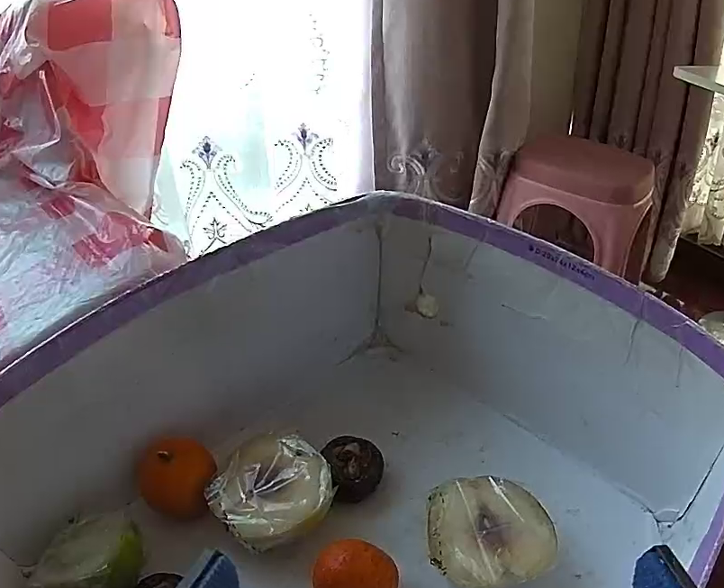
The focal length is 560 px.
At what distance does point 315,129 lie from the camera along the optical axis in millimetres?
1136

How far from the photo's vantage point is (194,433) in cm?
30.7

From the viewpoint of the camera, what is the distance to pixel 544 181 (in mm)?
1036

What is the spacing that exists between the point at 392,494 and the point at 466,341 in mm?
106

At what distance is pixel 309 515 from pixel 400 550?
0.05 metres

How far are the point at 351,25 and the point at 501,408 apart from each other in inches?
37.00

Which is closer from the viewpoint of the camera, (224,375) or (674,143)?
(224,375)

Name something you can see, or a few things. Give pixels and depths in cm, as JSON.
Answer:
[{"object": "purple-rimmed box", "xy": [553, 255], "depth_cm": 27.2}]

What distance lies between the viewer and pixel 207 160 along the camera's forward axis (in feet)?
3.57

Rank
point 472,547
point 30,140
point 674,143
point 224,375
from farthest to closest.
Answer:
1. point 674,143
2. point 30,140
3. point 224,375
4. point 472,547

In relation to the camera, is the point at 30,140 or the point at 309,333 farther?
the point at 30,140

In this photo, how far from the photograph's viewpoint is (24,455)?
0.23m

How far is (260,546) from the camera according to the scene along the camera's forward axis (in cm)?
23.9

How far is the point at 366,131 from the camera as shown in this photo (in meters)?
1.12

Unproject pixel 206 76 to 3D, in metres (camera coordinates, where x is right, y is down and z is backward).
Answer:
(-0.302, -0.425, -0.979)

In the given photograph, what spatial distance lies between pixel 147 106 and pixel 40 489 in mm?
326

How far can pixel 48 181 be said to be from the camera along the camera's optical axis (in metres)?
0.39

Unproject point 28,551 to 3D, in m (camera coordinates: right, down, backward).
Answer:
(-0.190, 0.127, -0.241)
